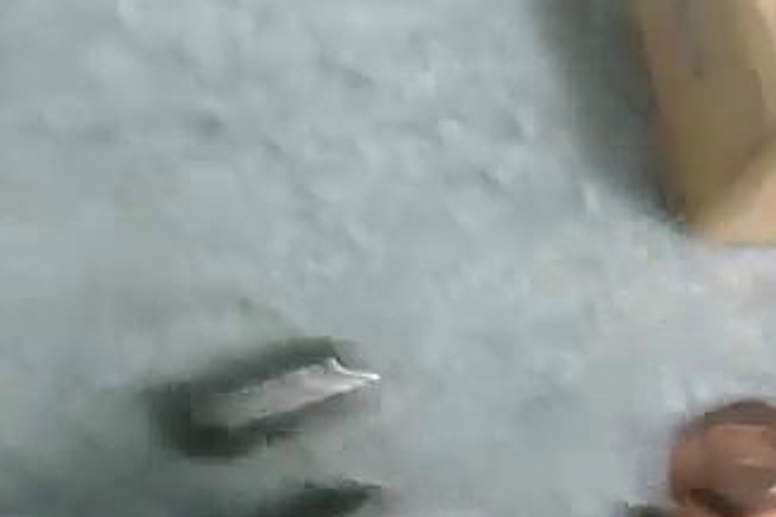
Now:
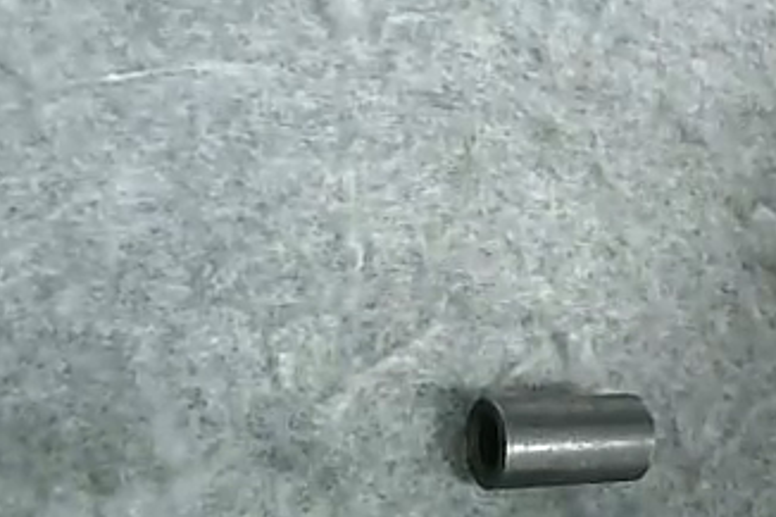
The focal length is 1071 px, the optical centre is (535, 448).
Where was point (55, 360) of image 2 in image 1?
out of view
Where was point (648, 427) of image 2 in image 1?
[364, 364]
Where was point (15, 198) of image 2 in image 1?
out of view
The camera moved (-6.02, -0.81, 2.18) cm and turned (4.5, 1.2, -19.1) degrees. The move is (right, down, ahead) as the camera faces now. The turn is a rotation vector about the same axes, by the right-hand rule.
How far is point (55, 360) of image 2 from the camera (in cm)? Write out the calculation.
Match in image 1: out of view, so can't triangulate
Depth ≈ 17.8 cm
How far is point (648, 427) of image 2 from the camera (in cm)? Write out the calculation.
Match in image 1: (364, 364)
Lens distortion: small
With the camera's turn undone = (364, 364) rotated by (-4.5, -1.2, 19.1) degrees = (365, 392)
Parallax in x = 365 - 648 = -283 px
Pixels from centre = 365 - 535 = -170 px
Depth = (focal length × move right - pixels from centre × move ahead) / parallax = (1071 × (-6.02) - (-170) × 2.18) / (-283) = (-6447.42 - (-370.6)) / (-283) = -6076.82 / (-283) = 21.5 cm
